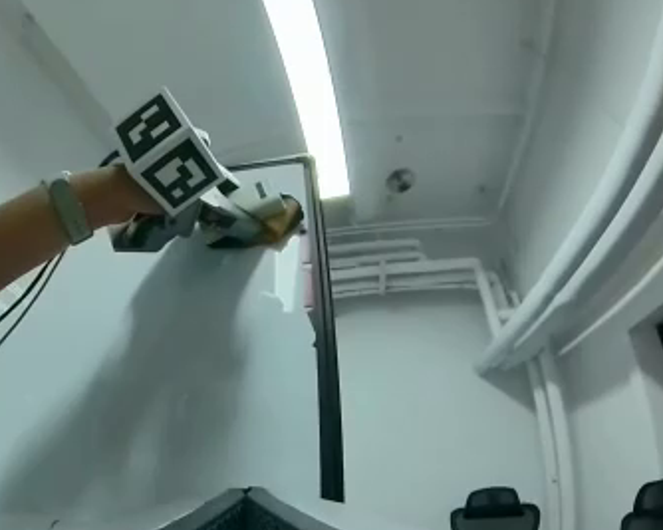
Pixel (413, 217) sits 2.68 metres from the camera.
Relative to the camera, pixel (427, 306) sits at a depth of 2.70 metres.
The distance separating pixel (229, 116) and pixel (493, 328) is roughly 2.34 metres.
